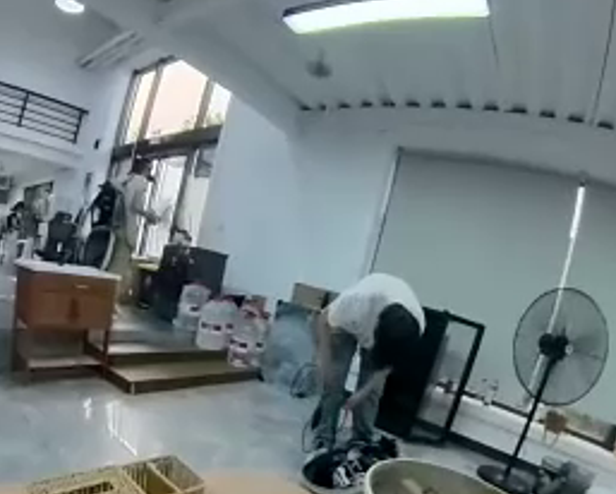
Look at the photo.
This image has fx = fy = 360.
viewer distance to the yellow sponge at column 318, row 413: not in view
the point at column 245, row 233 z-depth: 4.81 m
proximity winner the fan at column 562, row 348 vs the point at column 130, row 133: the fan at column 562, row 348
